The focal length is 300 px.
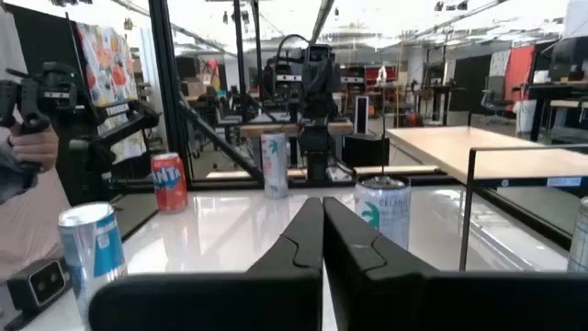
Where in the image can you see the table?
(292,208)

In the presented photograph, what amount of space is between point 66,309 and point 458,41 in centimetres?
520.0

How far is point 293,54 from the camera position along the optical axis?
57.2 cm

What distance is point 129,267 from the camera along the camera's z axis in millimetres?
444

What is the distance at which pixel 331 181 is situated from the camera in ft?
2.48

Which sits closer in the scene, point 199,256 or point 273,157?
point 199,256

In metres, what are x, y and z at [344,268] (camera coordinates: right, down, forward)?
(0.013, 0.026, 0.075)

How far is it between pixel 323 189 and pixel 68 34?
308.9 cm

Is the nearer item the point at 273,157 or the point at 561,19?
the point at 273,157

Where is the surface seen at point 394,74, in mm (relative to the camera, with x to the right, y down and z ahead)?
(1527, -1353, 4507)

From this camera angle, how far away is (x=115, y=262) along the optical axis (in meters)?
0.31

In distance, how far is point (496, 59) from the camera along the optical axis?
408.3cm

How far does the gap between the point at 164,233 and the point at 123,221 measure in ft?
0.40

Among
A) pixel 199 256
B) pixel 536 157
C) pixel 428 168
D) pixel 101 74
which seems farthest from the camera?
pixel 101 74

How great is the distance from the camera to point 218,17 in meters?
4.42

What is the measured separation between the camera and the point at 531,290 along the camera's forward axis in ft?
0.12

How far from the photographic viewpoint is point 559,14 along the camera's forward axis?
12.157ft

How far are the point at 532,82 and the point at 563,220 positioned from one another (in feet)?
12.75
